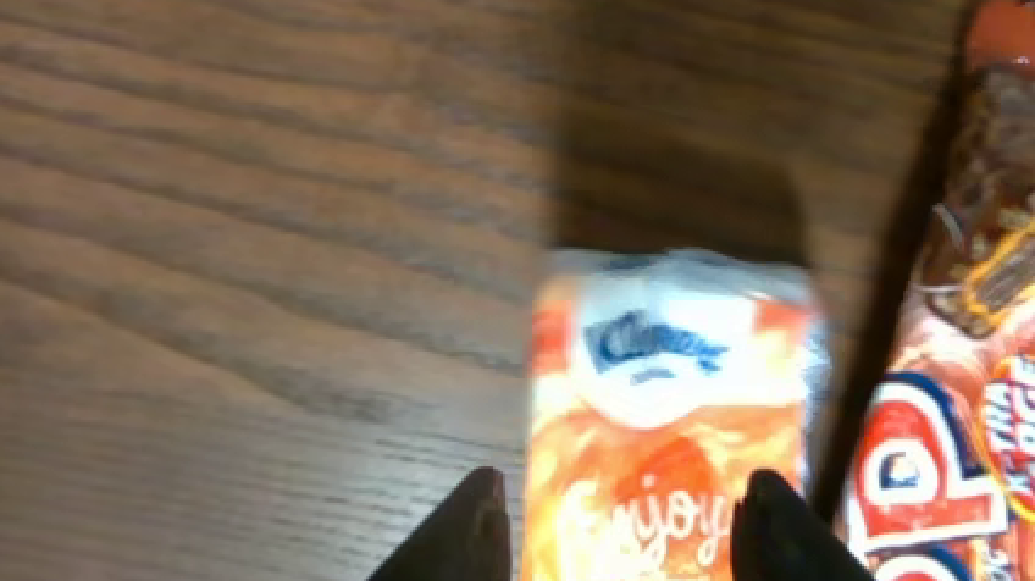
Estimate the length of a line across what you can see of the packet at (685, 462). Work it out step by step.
Real size ~ 5.0 cm
Endpoints: (530, 453), (805, 470)
Size in the image = sqrt((805 - 530)**2 + (470 - 453)**2) = 276 px
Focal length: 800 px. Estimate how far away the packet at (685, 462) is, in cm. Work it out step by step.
Depth = focal length * real size / size in the image = 800 * 5.0 / 276 = 14.5 cm
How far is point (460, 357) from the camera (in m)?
0.169
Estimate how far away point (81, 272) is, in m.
0.169
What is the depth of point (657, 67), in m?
0.164
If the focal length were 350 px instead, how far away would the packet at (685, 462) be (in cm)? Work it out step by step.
Depth = focal length * real size / size in the image = 350 * 5.0 / 276 = 6.3 cm
